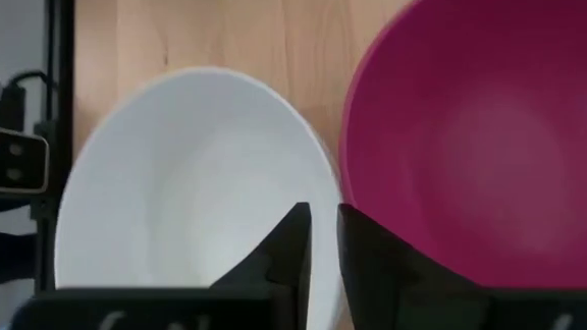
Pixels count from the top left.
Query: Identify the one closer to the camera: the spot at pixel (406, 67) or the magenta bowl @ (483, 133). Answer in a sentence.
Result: Measured from the camera, the closer of the spot at pixel (406, 67) and the magenta bowl @ (483, 133) is the spot at pixel (406, 67).
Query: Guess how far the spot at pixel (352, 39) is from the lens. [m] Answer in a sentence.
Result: In this image, the depth of the spot at pixel (352, 39) is roughly 0.213 m.
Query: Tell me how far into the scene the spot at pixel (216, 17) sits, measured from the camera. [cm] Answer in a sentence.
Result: The spot at pixel (216, 17) lies at roughly 24.3 cm from the camera.
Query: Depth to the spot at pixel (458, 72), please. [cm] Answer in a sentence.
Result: The distance from the camera to the spot at pixel (458, 72) is 16.8 cm.
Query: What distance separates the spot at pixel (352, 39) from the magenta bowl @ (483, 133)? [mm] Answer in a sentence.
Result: The spot at pixel (352, 39) and the magenta bowl @ (483, 133) are 99 mm apart.
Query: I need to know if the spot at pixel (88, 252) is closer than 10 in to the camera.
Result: Yes
